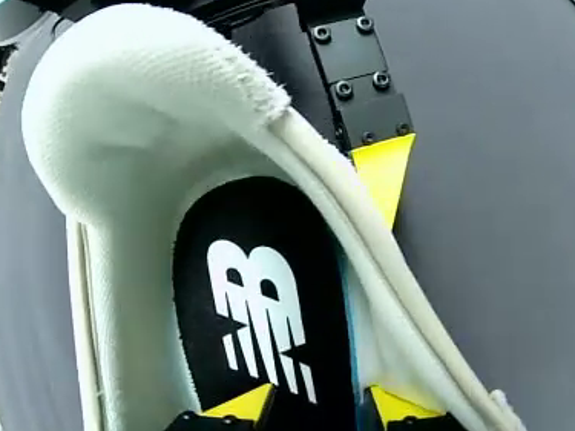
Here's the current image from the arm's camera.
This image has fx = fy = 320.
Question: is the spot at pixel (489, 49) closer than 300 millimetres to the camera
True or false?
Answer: true

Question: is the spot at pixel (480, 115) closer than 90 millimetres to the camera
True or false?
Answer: false

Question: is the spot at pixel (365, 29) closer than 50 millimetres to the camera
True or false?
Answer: false

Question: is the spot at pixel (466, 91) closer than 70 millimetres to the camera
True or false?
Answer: false

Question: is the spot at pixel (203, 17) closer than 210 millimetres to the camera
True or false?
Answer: true

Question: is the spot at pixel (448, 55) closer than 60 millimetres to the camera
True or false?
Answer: false

